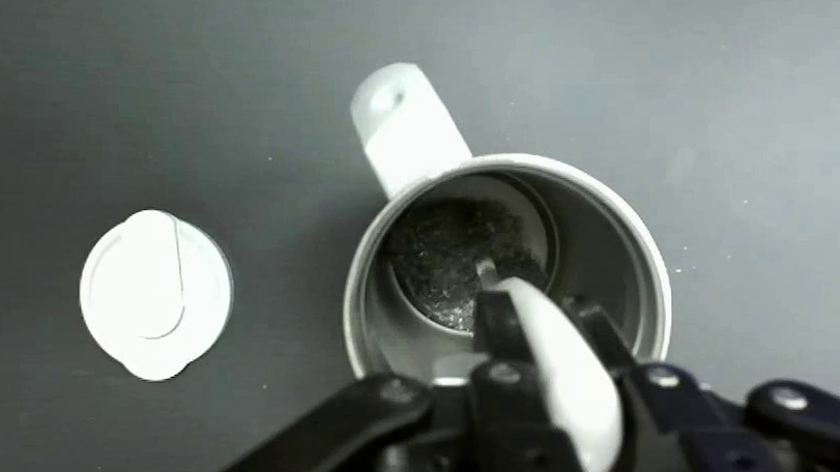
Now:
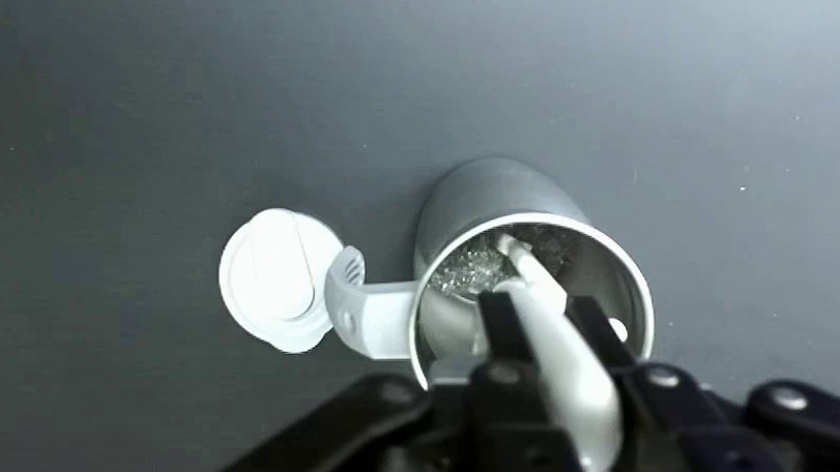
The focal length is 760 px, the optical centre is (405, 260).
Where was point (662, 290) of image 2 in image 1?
hidden
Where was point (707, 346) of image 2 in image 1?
hidden
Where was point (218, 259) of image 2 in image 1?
[81, 262]
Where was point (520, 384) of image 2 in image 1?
on the gripper
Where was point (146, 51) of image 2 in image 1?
[43, 23]
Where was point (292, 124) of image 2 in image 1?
[189, 121]
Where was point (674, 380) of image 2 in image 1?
on the gripper
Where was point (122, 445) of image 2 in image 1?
out of view
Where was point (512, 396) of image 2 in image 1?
on the gripper
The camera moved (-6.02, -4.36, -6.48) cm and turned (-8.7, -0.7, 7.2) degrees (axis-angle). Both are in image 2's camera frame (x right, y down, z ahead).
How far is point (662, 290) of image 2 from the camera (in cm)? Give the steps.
Match in image 1: hidden, so can't triangulate
Depth by eye: about 49.7 cm
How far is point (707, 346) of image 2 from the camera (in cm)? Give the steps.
Match in image 1: hidden, so can't triangulate
Depth by eye: about 50.2 cm
